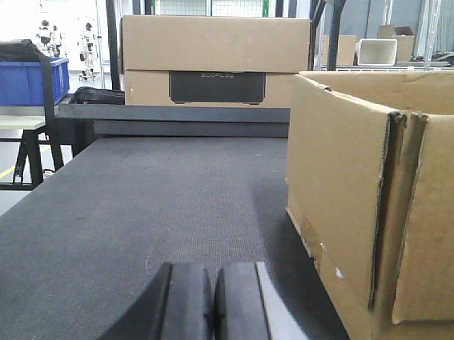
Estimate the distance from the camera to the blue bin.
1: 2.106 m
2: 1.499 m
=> 2: 1.499 m
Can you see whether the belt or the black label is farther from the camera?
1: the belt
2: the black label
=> 2: the black label
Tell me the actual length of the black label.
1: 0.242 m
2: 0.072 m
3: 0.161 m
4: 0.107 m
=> 1: 0.242 m
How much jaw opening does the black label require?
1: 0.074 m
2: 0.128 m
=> 1: 0.074 m
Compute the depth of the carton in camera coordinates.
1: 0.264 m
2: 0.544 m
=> 1: 0.264 m
